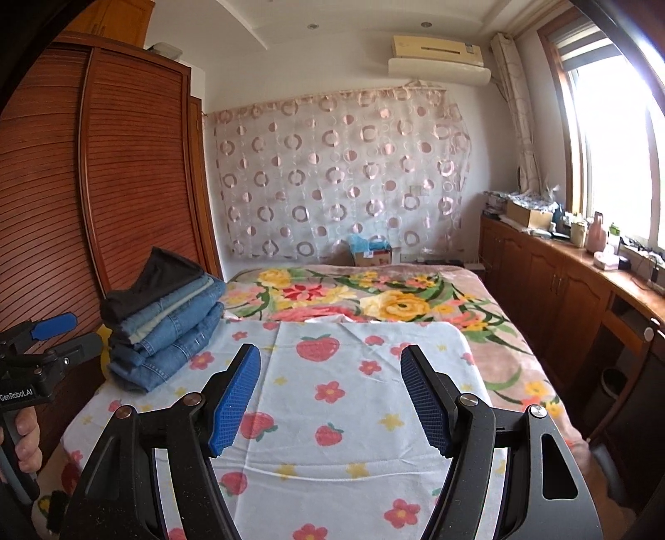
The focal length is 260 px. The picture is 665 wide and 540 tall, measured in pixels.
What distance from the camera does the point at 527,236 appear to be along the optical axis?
1.289 m

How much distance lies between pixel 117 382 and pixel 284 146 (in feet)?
6.759

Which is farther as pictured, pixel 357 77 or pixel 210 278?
pixel 357 77

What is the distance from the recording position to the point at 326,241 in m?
2.188

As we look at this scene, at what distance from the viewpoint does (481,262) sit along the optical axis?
1.975 meters

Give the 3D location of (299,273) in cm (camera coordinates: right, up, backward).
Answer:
(-17.8, 8.9, -150.6)

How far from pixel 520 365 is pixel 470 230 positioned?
164.5cm

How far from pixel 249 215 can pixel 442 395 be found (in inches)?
92.09

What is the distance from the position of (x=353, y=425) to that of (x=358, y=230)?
194.6 cm

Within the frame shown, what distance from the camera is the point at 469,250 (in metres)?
2.027

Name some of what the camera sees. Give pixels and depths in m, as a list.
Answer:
- floral blanket (374, 298): 1.203 m
- circle-patterned curtain (340, 174): 1.961 m

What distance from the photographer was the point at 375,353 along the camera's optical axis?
438 millimetres

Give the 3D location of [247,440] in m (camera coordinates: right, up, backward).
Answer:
(-0.106, -0.197, -0.288)

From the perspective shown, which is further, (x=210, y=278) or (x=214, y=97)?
(x=214, y=97)

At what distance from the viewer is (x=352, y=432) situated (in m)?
0.296

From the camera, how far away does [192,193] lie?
1204mm

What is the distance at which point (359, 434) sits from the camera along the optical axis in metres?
0.292

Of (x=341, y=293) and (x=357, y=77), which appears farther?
(x=357, y=77)
